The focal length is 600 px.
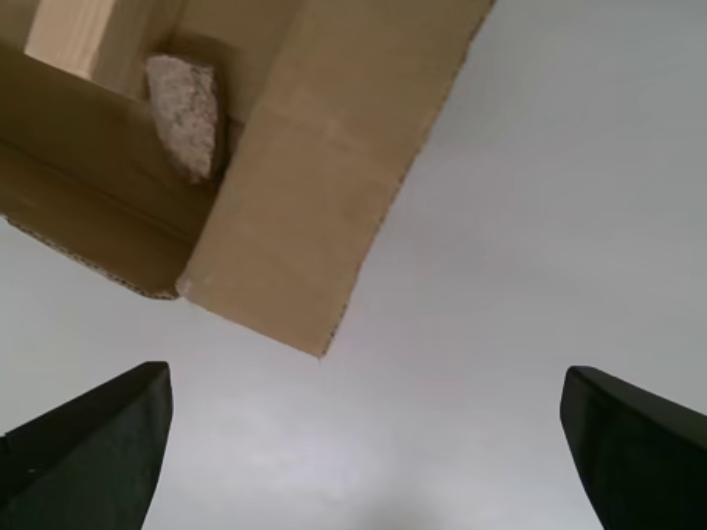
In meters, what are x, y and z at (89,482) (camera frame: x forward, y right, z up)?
(0.073, -0.034, -0.028)

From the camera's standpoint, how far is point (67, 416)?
0.08 meters

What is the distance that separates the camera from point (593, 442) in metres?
0.10

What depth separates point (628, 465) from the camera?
0.292 ft

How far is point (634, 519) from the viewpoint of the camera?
8.8 cm

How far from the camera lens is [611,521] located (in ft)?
0.31

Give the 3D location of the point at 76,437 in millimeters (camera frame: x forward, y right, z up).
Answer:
(72, -35, -22)

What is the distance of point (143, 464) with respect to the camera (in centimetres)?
9.0

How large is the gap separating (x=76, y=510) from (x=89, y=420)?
1.2 cm

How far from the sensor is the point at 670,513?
0.08m

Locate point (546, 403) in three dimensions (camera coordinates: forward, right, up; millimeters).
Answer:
(328, 102, -75)

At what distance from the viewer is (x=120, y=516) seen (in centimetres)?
8.2

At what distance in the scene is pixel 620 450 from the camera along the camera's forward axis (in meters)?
0.09
